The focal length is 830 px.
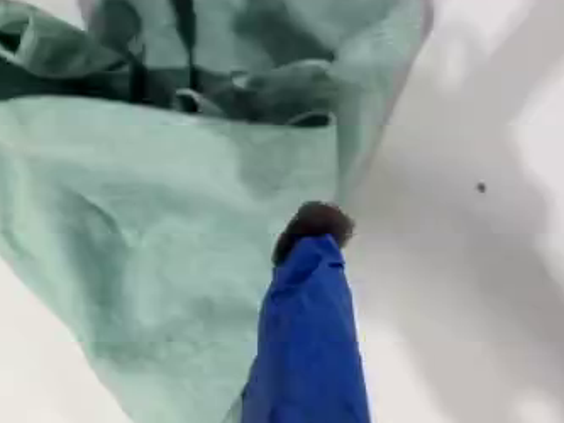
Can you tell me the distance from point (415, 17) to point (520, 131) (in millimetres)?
41

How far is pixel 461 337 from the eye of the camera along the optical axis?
232 millimetres

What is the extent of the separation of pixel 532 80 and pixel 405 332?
0.078m

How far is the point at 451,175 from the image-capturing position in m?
0.229

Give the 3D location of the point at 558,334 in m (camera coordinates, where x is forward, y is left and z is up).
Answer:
(0.220, -0.074, -0.033)

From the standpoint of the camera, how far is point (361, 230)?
243mm

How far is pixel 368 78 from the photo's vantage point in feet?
0.756

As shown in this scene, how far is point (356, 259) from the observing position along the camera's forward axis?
0.245m

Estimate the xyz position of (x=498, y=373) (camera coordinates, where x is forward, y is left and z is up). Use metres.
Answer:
(0.229, -0.060, -0.045)

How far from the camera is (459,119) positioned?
22.6cm

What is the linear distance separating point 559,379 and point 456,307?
3.3cm

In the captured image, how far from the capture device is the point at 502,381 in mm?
228

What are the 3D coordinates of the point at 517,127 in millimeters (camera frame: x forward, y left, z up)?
(219, -61, 21)

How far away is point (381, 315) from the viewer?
0.243 metres

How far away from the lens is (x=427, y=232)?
0.234 m
